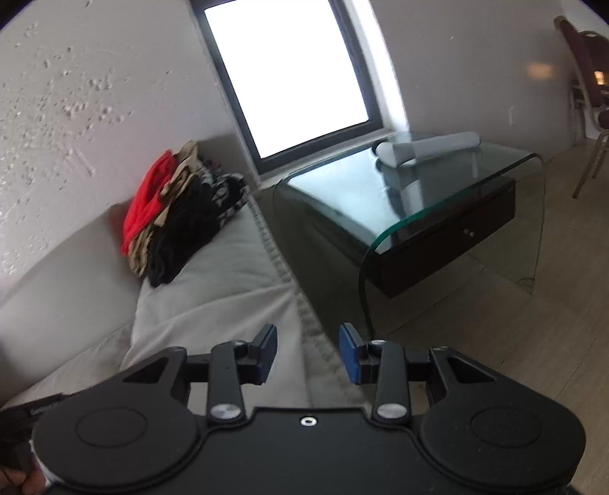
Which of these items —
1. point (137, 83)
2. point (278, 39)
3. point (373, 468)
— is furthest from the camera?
point (278, 39)

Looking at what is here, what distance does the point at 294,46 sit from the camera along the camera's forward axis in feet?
2.214

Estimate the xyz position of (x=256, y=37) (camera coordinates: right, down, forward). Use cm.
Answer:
(-16.2, -66.6, 62.2)

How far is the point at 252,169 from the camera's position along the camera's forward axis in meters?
0.720

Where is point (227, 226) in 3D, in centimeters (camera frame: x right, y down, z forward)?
(-14.3, -6.5, 46.6)

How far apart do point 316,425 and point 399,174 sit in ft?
1.732

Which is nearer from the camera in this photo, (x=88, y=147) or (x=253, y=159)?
(x=88, y=147)

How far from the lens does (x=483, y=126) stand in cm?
90.7

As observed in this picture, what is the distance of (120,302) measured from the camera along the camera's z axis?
523 millimetres

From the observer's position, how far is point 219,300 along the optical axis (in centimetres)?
28.1

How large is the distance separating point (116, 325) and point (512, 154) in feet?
3.061

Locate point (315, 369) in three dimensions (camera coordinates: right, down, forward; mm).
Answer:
(3, 87, 223)

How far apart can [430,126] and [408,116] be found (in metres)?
0.102

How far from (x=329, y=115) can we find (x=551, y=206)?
102.8 centimetres

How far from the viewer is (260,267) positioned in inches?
13.92

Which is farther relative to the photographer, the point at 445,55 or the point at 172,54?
the point at 445,55

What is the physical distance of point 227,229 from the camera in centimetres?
45.8

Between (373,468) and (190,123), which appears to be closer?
(373,468)

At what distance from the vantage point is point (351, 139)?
86.8 centimetres

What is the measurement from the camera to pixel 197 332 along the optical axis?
255 millimetres

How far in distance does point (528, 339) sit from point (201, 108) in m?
1.000

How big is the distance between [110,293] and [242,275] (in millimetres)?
410

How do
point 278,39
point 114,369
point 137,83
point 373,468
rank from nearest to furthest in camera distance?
point 373,468
point 114,369
point 137,83
point 278,39
